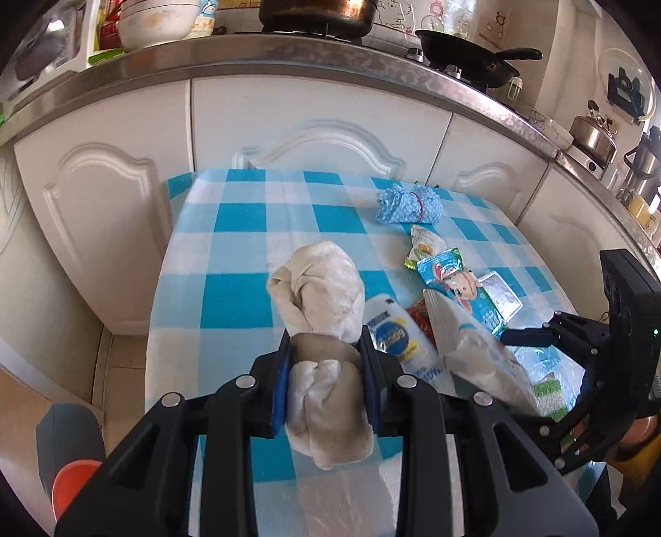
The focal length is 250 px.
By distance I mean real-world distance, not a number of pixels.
The segment joining pixel <287, 162> and pixel <114, 284> has a length of 0.475 metres.
The depth of pixel <334, 472> is 0.119 metres.
Seen from the camera, pixel <114, 284> lies further off than pixel <287, 162> by about 0.071 metres.
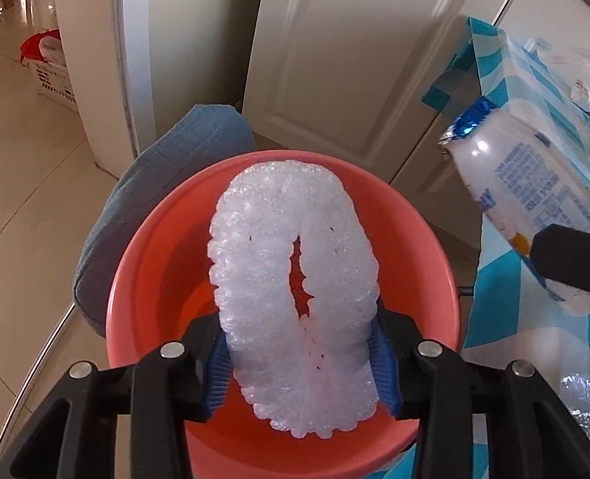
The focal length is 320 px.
The segment joining pixel <68, 102> and pixel <155, 268> has a length of 0.992 metres.
The depth of pixel <68, 102> is 0.786 metres.
Seen from the camera, pixel <155, 268> lies further off than pixel <136, 300> by about 0.037 metres.
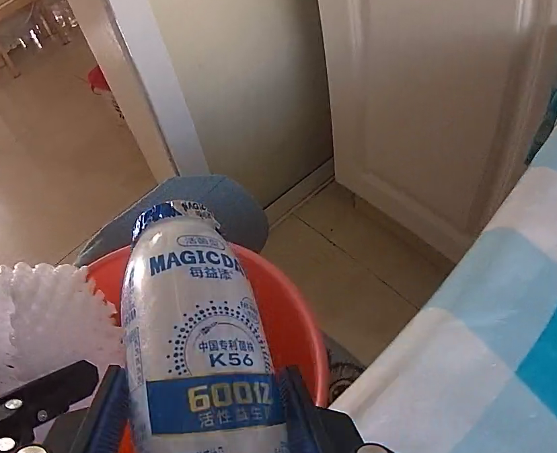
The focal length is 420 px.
The segment joining pixel <441, 145> and pixel <521, 142> has a length of 0.138 metres.
The depth of pixel <441, 145> is 0.575 metres.
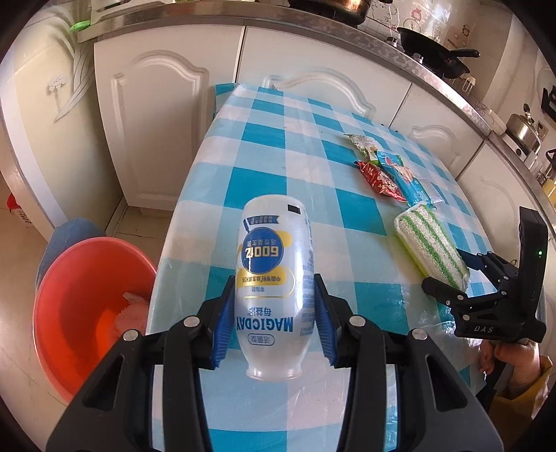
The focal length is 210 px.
The segment joining pixel <146, 339> and pixel <299, 369> has a length of 0.074 metres.
The depth of pixel <140, 260> is 0.214 metres.
